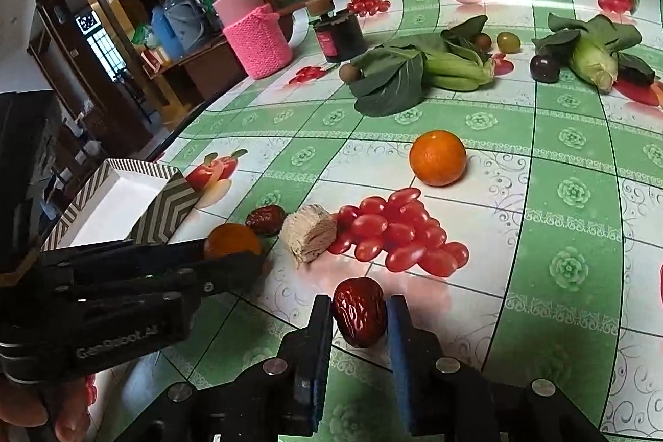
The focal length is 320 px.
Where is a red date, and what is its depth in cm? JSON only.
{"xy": [360, 310], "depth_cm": 11.3}
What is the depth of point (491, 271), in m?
0.136
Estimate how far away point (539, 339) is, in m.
0.109
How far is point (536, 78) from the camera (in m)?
0.218
